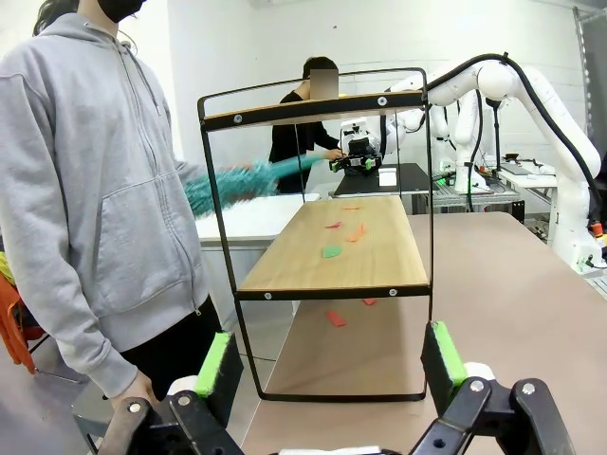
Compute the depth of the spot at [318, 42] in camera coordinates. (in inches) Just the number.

116.0

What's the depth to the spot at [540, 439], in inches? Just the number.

2.7

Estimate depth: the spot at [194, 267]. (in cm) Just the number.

61.6

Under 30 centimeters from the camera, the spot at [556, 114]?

No.

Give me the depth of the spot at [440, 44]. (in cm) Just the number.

279.0

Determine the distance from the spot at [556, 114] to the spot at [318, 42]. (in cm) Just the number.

283.7

